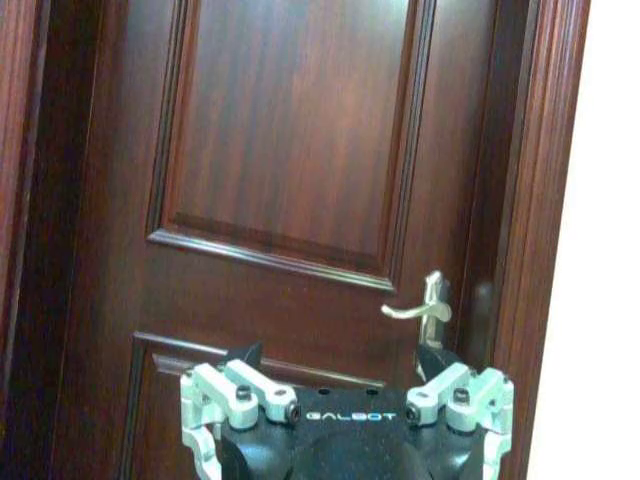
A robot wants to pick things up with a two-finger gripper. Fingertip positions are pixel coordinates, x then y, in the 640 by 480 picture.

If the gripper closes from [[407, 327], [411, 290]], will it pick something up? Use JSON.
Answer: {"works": true}

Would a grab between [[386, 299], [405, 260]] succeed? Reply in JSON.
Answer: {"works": false, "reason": "finger_hits_object"}

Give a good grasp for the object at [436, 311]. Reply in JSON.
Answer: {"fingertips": [[410, 322], [411, 295]]}

